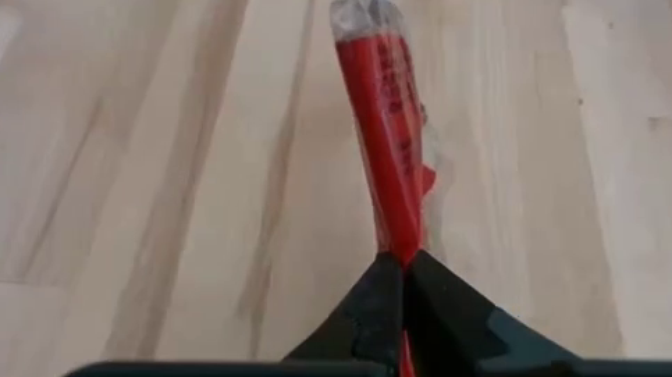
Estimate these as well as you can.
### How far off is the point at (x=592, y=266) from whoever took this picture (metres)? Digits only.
0.244

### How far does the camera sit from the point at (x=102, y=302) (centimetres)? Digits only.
22.4

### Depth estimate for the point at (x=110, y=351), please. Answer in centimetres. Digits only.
21.4

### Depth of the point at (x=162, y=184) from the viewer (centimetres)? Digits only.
25.4

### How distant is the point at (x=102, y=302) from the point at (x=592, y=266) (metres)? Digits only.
0.258

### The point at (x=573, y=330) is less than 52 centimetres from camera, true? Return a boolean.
true

